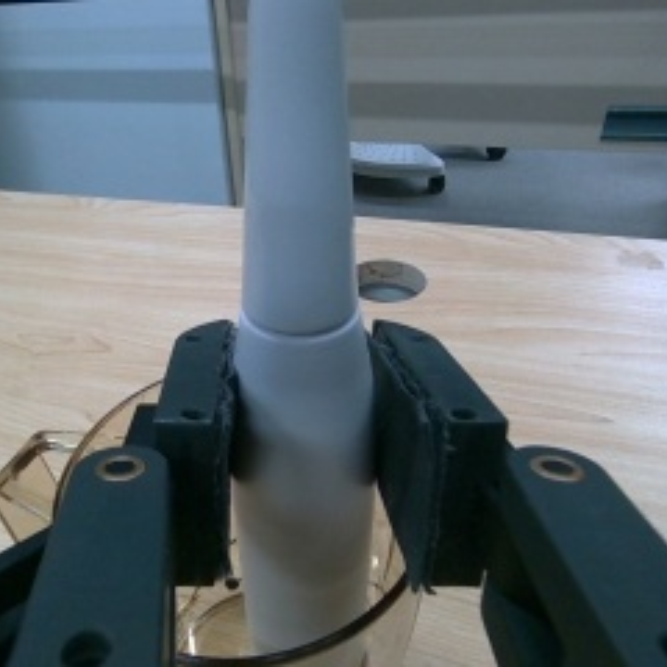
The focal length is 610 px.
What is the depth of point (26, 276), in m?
0.41
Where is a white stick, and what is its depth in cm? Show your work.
Location: (301, 354)
Endpoints: (240, 326), (362, 326)
Size in pixels = 362 - 240 = 122 px
True size: about 1.8 cm
Distance = focal length * true size / size in pixels = 610 * 1.8 / 122 = 9.0 cm
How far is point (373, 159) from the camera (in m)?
1.72
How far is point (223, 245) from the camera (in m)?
0.42
